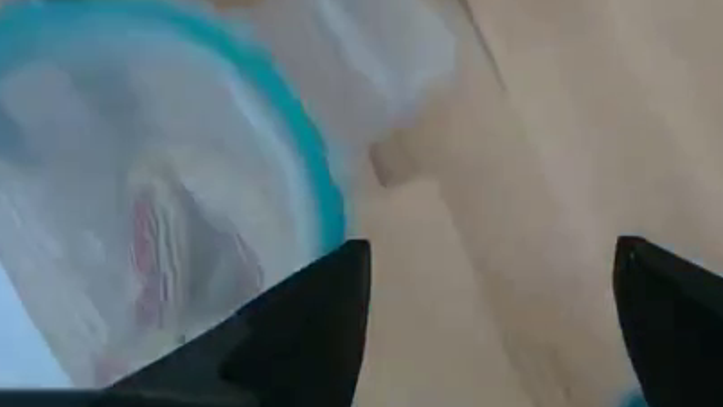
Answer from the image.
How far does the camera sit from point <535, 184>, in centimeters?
20.3 centimeters, roughly.
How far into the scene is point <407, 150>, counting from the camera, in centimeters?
It's roughly 21.5 centimeters from the lens.
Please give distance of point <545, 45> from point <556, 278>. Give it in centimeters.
8.8 centimeters or so.
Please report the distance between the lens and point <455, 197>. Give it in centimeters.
20.8 centimeters, roughly.
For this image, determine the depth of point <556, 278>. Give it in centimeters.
Point <556, 278> sits about 19.5 centimeters away.
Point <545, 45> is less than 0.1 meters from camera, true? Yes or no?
no
